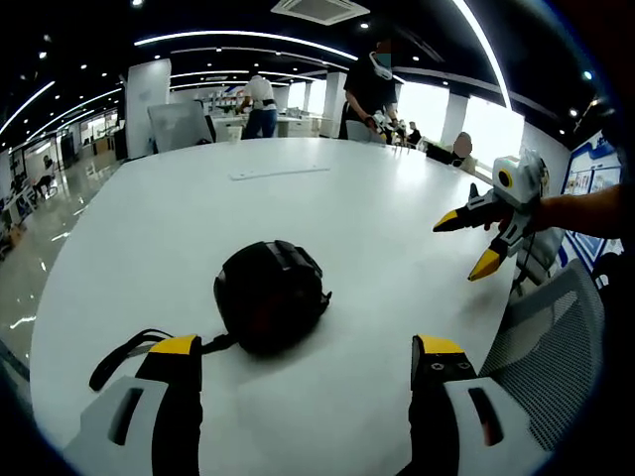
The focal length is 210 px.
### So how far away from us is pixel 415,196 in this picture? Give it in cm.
The camera is 57.7 cm from pixel 415,196.

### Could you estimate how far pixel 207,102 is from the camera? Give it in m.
Somewhere near 4.295 m.

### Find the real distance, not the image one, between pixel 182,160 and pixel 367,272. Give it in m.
They're about 0.802 m apart.

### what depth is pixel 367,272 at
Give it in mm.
Estimated at 278 mm.

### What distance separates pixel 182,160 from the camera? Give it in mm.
I'd say 666 mm.

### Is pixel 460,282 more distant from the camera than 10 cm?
yes

